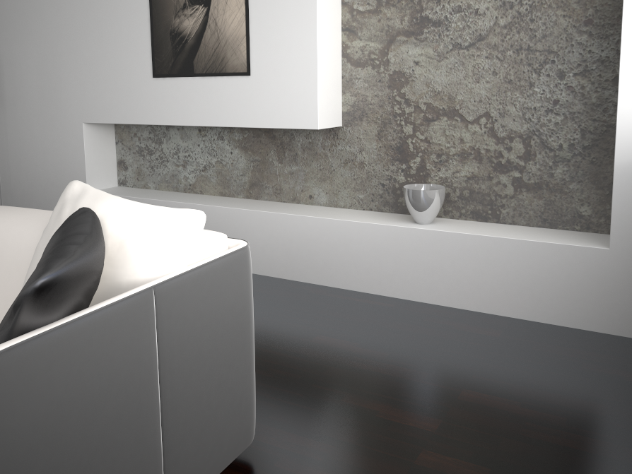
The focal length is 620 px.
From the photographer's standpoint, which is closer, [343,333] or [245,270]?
[245,270]

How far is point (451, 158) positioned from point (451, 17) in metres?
0.73

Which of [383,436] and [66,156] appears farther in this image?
[66,156]

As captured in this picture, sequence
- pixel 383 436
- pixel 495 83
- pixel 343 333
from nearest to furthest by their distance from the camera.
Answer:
1. pixel 383 436
2. pixel 343 333
3. pixel 495 83

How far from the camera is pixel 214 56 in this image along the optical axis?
3.55m

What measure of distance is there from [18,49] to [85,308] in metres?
3.76

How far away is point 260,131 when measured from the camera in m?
3.84

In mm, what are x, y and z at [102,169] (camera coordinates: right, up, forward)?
(-1529, 484, 4408)

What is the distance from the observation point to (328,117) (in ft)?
11.2

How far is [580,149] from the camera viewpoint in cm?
297

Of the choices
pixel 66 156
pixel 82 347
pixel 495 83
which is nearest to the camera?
pixel 82 347

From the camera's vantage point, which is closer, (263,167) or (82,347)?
(82,347)

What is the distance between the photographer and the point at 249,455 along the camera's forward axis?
1971mm

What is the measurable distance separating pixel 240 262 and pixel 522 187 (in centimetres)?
189

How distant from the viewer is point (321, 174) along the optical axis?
3696 mm

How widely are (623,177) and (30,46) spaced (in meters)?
3.90

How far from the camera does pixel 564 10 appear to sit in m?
2.86

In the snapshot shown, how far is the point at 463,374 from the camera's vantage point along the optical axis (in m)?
2.47

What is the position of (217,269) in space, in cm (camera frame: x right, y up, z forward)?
(-26, -9, 166)

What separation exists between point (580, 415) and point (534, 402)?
0.50 feet

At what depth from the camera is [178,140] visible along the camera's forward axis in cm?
419

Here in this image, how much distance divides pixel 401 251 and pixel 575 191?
0.90 m

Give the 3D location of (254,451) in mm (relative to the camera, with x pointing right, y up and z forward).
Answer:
(-188, -654, 1991)
